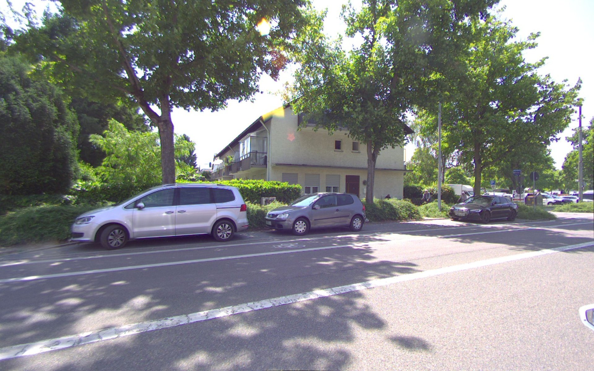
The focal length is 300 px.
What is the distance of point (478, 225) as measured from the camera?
1382 cm

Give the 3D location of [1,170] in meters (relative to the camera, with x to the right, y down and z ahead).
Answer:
(-11.09, -0.62, 11.33)

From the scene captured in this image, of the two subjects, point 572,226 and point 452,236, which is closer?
point 452,236

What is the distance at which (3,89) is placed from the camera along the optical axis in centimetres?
1156

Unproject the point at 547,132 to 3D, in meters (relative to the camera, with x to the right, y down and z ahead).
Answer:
(16.84, -3.58, 20.69)

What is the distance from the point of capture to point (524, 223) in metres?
14.5

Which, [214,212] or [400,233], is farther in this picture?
[400,233]

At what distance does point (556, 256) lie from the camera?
22.3 feet

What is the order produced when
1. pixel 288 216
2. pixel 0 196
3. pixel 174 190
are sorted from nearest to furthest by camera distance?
pixel 174 190
pixel 288 216
pixel 0 196

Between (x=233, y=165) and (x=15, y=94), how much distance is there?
17.6 m

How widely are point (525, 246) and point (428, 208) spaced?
1117cm

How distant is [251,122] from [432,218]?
1510cm

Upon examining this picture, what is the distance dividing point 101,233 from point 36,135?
769 centimetres

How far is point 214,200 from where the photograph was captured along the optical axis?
9.20m

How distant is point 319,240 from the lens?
917 centimetres

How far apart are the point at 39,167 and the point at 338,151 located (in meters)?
18.3

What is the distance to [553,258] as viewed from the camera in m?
6.63

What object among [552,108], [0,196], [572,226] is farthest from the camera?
[552,108]

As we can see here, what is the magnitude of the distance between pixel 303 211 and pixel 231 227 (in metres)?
2.61

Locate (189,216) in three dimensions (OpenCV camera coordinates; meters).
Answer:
(-3.18, 0.79, 8.80)

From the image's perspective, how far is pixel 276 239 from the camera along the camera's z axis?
9390mm

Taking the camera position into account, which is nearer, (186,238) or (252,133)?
(186,238)

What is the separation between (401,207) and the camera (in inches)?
657
